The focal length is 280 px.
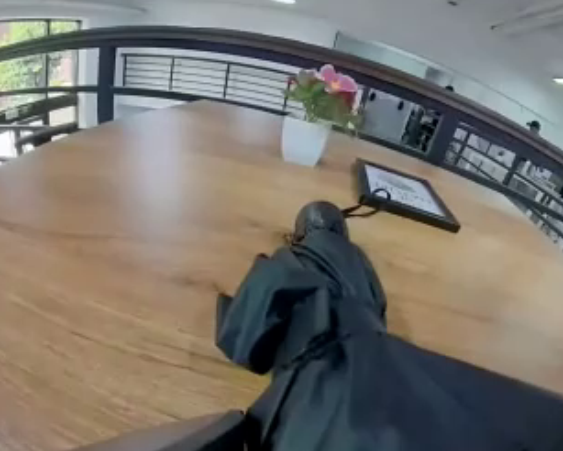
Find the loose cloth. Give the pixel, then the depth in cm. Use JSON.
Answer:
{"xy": [323, 310], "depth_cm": 10.7}

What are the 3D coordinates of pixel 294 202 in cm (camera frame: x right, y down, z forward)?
(1.4, -2.6, 31.9)

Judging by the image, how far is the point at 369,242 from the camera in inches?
10.61

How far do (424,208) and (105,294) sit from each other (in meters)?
0.38

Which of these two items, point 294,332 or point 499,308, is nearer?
point 294,332

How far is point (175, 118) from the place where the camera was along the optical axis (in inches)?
23.59

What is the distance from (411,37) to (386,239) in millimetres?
6381

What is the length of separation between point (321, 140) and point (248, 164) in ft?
0.38

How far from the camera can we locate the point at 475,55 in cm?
441.8

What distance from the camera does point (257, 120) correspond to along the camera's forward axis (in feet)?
2.34

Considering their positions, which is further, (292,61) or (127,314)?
(292,61)

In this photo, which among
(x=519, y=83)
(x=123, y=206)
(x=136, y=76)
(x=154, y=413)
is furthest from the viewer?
(x=136, y=76)

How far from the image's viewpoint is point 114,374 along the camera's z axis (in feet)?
0.40

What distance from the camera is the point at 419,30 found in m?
4.62

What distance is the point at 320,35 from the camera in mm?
5427

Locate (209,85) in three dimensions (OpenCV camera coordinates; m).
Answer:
(-1.741, -3.256, 6.447)

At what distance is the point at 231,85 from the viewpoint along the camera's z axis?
6.39m

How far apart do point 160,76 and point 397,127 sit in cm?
570.5
